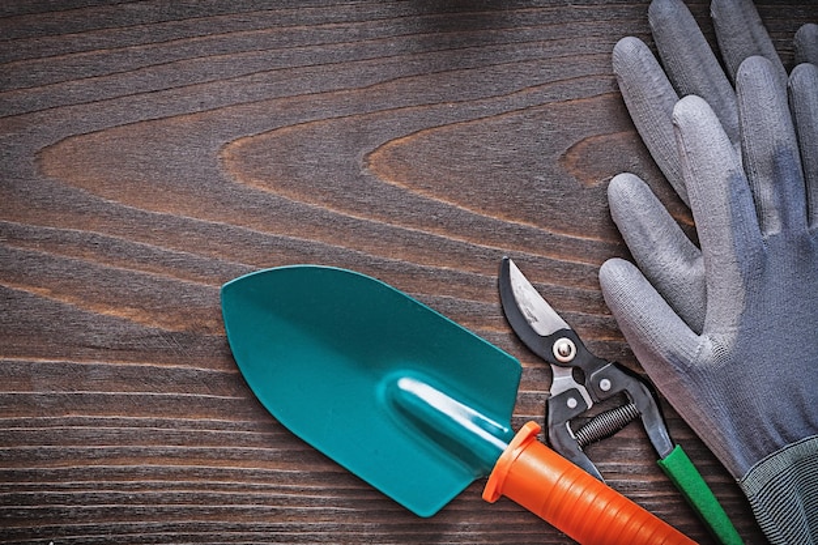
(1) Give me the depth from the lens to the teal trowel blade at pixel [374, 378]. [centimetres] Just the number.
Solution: 56.0
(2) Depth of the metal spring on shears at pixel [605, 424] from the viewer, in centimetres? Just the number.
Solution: 55.3
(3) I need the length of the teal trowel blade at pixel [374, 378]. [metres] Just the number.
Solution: 0.132
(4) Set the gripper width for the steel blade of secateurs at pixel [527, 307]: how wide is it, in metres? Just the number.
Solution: 0.017
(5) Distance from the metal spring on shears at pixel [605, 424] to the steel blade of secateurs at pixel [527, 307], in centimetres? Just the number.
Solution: 5.7
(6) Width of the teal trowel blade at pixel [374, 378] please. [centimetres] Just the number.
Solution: 7.2
